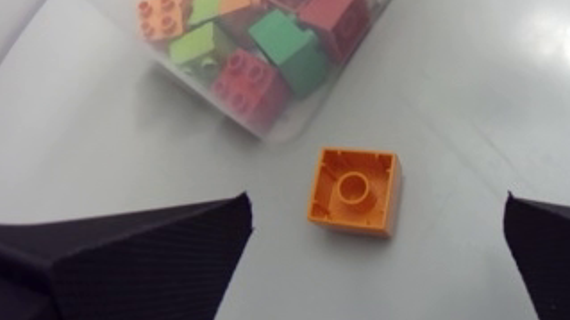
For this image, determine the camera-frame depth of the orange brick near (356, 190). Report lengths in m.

About 0.164 m from the camera.

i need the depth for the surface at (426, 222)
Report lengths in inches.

Its depth is about 6.4 in.

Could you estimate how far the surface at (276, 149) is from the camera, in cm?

The surface at (276, 149) sits about 20.4 cm away.

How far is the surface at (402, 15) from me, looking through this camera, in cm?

About 20.5 cm.

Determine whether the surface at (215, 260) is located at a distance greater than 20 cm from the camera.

no

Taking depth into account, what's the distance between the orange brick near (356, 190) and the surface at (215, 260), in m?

Around 0.081 m, point to point.

